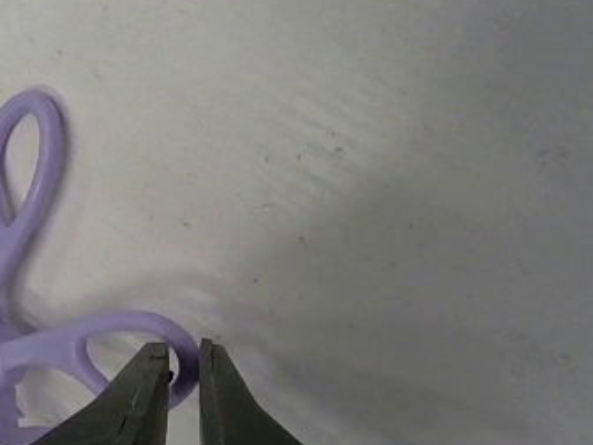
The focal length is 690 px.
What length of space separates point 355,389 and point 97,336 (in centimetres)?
7.0

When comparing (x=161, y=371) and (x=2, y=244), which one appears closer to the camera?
(x=161, y=371)

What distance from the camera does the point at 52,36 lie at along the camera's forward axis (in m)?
0.159

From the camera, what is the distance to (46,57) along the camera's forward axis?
0.161 m

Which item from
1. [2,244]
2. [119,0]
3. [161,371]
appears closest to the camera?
[161,371]

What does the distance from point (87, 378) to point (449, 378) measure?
3.45 inches

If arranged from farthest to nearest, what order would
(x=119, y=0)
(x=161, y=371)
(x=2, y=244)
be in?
1. (x=2, y=244)
2. (x=119, y=0)
3. (x=161, y=371)

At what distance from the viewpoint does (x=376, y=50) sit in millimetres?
135

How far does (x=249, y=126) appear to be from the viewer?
14.8 centimetres

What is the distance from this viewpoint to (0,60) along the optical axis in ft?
0.546

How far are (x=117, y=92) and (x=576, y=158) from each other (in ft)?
0.314

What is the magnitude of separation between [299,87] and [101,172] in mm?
55

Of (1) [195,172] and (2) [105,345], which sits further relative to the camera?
(2) [105,345]

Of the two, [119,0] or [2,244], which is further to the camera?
[2,244]

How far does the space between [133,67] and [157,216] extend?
0.034m

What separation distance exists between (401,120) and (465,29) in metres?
0.019

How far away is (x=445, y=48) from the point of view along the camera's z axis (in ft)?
0.428

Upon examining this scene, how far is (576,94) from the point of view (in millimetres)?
125

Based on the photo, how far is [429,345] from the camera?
0.147 m

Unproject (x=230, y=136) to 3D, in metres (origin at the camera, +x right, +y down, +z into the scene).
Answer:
(-0.014, -0.018, 0.150)

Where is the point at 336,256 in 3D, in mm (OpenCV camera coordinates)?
(8, 7, 149)

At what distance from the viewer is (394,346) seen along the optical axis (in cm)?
15.0

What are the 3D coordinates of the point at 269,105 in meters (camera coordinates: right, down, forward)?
(-0.006, -0.024, 0.145)
